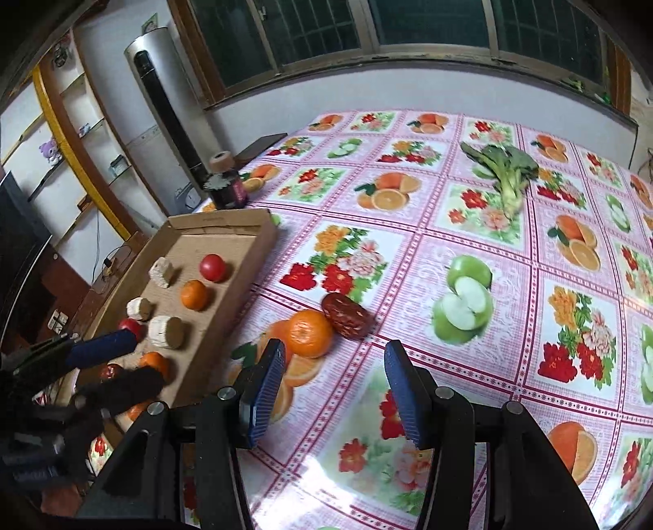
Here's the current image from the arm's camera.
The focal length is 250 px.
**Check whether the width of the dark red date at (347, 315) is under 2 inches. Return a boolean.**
True

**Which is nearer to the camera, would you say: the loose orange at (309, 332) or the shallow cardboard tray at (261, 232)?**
The loose orange

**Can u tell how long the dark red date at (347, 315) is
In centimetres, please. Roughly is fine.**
4 centimetres

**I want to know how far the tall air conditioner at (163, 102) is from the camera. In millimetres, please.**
1088 millimetres

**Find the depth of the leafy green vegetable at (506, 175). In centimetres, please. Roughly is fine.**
23 centimetres

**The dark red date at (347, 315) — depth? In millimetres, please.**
182 millimetres

